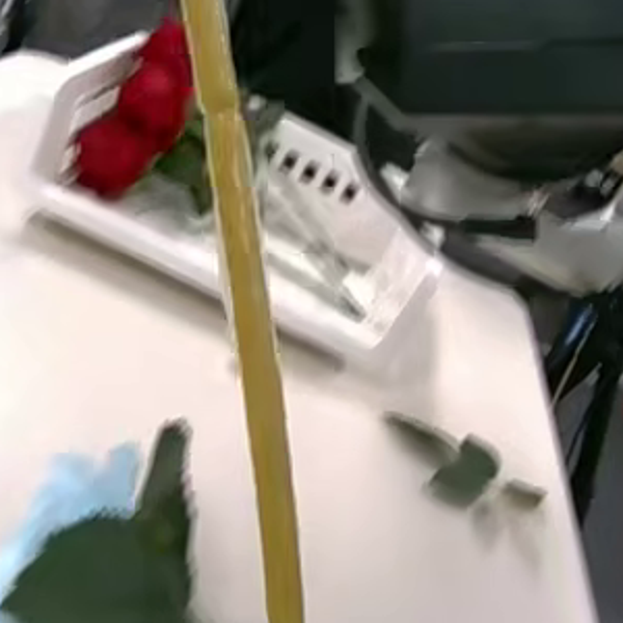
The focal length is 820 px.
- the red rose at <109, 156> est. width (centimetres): 6.6
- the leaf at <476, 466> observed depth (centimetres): 67.4
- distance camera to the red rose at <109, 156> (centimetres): 73.7
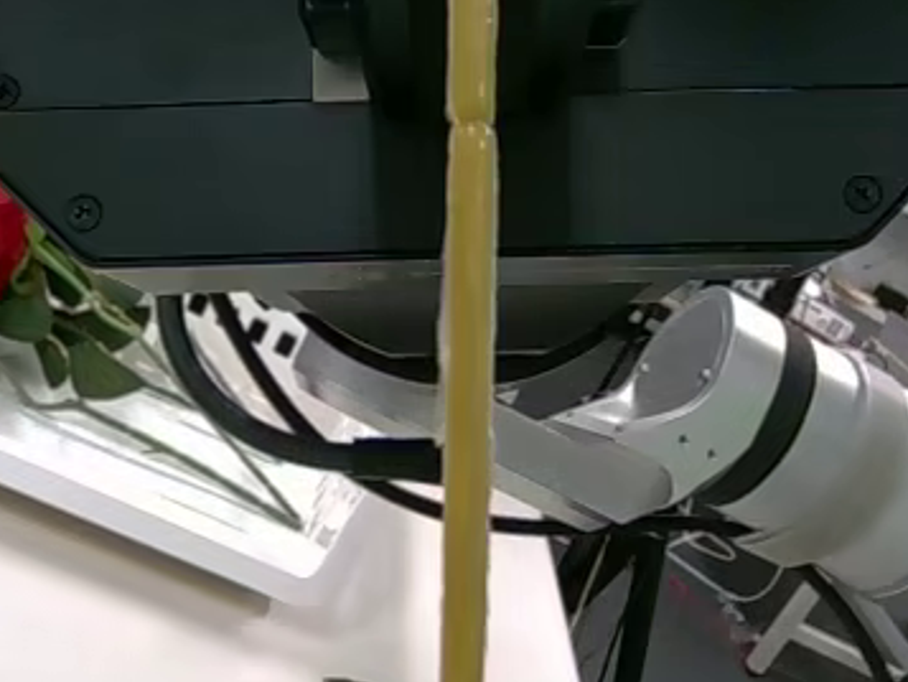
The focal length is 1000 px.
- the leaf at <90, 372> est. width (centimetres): 3.0
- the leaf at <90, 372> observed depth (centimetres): 63.1
